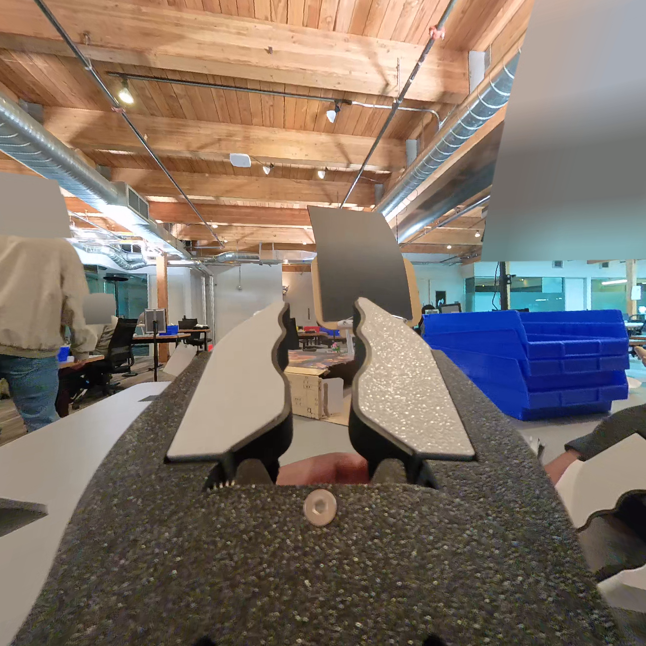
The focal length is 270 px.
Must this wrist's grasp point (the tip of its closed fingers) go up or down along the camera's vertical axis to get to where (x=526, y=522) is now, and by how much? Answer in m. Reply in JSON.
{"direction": "down", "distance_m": 0.047}

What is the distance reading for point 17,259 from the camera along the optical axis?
4.005 ft

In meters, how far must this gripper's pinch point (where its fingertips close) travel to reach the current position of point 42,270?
1.769

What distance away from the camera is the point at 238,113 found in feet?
10.570

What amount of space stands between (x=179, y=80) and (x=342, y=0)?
65.96 inches

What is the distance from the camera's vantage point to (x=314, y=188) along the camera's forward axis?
15.759 ft

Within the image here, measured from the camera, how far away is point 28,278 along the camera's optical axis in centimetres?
124.6

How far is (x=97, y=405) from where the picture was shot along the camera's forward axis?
0.561 m

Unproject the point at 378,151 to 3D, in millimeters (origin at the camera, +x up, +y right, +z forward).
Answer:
(2351, 762, 3709)

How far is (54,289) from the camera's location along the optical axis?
1.320 meters

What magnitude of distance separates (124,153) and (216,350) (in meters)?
5.387

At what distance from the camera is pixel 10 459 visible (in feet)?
1.138

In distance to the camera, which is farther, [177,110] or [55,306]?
[177,110]

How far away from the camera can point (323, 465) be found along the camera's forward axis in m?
0.201

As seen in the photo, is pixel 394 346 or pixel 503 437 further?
pixel 394 346

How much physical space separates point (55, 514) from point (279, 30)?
326.3cm

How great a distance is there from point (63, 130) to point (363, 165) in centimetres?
347.9

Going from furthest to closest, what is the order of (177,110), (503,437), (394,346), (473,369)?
(177,110), (473,369), (394,346), (503,437)

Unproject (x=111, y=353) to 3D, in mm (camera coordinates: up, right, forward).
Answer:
(-375, -2633, 3374)

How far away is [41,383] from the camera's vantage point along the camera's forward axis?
54.46 inches

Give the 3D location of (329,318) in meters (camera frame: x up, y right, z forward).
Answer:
(0.012, 0.019, 0.764)

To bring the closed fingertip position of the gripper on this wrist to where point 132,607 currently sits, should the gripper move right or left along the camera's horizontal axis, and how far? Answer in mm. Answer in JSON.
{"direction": "left", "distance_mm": 27}

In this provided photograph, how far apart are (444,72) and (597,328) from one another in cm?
310.9

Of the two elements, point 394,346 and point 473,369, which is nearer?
point 394,346

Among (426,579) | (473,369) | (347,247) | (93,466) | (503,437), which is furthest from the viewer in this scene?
(347,247)

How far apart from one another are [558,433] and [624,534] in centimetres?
23.4

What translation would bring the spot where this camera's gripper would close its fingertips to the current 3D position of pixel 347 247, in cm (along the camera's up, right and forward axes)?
(23.0, 7.9, 71.2)
